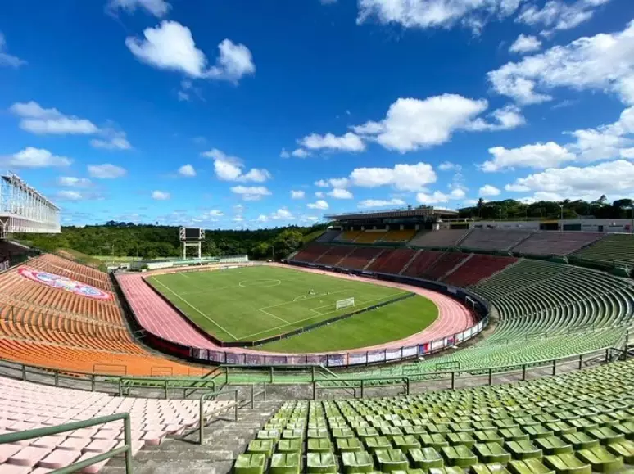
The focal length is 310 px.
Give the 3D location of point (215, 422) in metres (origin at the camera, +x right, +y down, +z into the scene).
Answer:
(-2.14, 3.94, 6.59)

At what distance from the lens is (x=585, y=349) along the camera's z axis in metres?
12.7

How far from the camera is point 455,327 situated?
29.1 m

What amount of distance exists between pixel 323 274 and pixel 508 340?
40.3 m

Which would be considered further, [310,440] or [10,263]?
[10,263]

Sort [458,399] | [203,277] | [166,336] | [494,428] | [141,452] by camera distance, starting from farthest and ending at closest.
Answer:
[203,277]
[166,336]
[458,399]
[494,428]
[141,452]

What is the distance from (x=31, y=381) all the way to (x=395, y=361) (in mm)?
18352

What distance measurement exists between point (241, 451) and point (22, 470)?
2.72 metres

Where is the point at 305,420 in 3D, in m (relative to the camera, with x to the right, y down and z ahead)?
(-0.26, 3.95, 6.69)

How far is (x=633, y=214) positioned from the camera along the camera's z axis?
202ft

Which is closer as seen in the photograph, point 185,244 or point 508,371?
point 508,371

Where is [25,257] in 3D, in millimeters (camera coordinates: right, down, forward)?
(-32255, 2268, 34438)

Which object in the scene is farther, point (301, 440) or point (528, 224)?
point (528, 224)

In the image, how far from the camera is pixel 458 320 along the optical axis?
30969 millimetres

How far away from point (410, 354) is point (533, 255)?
28.8 meters

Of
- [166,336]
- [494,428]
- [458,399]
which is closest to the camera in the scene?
[494,428]

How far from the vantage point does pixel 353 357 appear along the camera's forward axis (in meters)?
20.1

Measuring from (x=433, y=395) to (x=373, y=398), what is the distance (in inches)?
72.8

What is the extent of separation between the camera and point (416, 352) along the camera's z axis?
21.8 meters

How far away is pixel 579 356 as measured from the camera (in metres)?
11.5

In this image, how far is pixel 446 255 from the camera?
50969mm

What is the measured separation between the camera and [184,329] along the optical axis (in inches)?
1118

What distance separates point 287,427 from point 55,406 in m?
5.78
